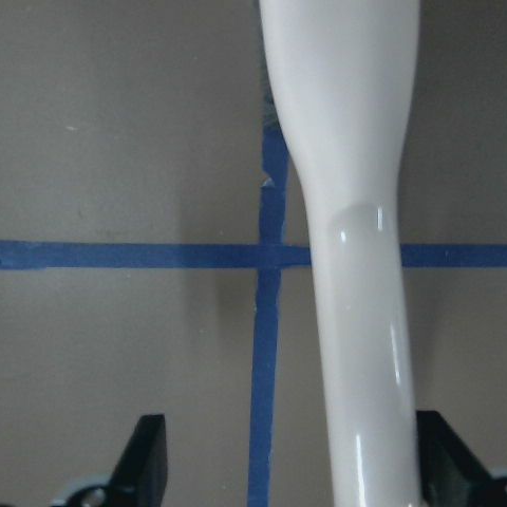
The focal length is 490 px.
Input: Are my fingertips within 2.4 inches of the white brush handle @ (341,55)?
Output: no
